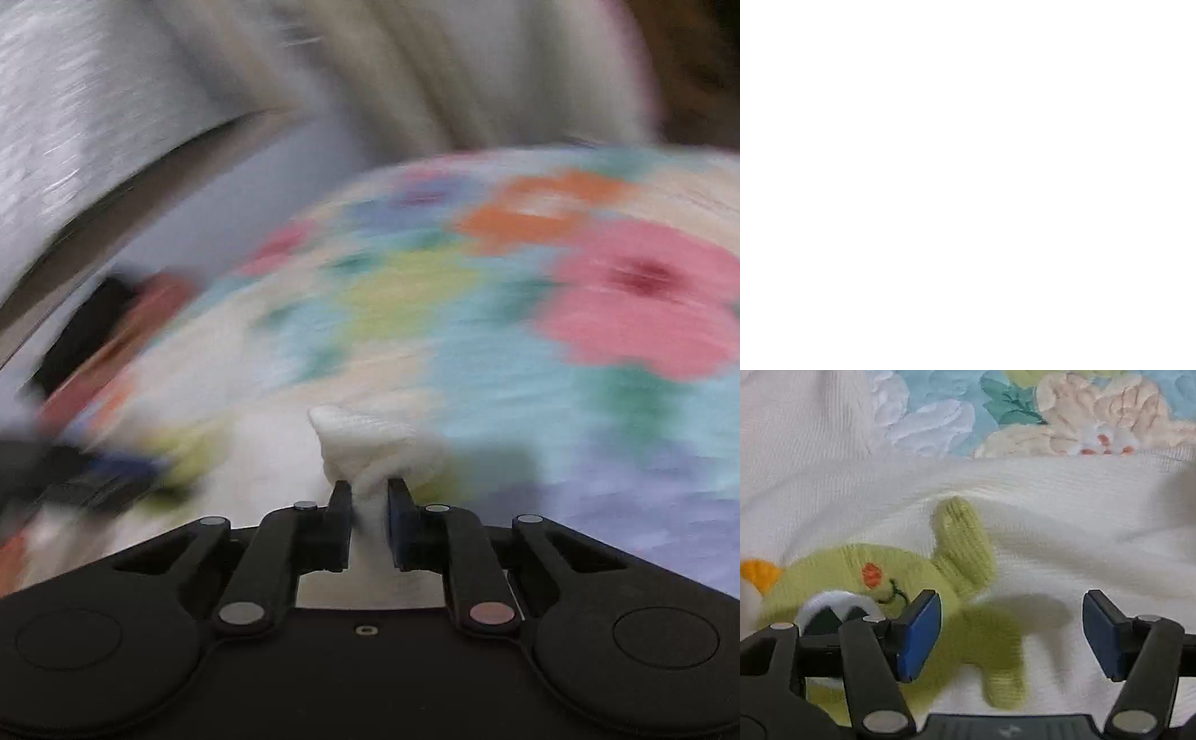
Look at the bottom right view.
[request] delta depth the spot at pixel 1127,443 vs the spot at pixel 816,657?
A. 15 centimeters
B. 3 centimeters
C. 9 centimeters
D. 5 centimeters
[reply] A. 15 centimeters
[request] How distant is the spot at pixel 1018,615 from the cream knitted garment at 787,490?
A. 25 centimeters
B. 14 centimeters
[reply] B. 14 centimeters
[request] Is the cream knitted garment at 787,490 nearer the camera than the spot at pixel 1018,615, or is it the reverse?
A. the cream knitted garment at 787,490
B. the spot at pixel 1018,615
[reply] B. the spot at pixel 1018,615
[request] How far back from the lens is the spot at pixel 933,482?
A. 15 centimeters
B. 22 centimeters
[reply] B. 22 centimeters
